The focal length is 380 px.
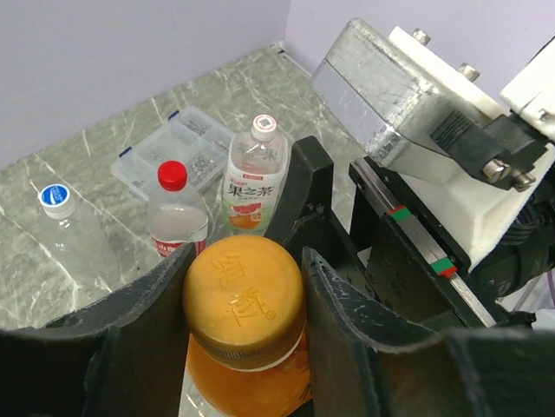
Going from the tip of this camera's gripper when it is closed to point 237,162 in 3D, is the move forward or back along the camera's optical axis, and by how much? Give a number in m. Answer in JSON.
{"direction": "forward", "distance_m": 0.347}

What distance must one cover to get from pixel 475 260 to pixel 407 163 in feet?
0.161

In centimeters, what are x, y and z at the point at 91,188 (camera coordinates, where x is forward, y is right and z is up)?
(63.0, -31.8, 3.5)

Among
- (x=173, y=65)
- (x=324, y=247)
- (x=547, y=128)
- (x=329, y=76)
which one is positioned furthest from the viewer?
(x=173, y=65)

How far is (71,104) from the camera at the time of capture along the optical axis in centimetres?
63.9

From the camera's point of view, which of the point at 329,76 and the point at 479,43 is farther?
the point at 479,43

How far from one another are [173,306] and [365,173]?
0.095 meters

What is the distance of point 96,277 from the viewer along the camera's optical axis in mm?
549

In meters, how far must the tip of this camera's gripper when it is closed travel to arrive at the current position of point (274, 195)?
0.405

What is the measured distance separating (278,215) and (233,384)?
81 millimetres

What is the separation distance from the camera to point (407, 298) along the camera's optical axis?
14.7 cm

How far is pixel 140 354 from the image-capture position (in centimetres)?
7.6

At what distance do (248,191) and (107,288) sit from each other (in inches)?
10.16

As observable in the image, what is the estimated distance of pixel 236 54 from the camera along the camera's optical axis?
851mm

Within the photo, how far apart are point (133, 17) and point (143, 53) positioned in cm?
7.1

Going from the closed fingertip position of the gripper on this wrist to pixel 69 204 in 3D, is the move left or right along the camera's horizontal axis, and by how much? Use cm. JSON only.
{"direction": "left", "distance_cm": 21.1}

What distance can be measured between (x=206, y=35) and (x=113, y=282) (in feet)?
1.675

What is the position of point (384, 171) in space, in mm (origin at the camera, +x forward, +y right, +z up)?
(153, 43, 15)

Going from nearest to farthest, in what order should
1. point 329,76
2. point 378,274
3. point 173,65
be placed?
point 329,76, point 378,274, point 173,65

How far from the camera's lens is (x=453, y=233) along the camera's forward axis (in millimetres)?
128

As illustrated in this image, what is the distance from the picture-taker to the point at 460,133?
89 mm

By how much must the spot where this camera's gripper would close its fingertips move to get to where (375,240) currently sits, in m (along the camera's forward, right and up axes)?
(0.007, 0.051, 0.005)

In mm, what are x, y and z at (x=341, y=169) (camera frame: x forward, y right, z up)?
(744, 126, 76)

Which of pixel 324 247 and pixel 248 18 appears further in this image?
pixel 248 18

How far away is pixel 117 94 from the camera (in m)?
0.695

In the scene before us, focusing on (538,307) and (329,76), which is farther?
(538,307)

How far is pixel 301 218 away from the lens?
17.4cm
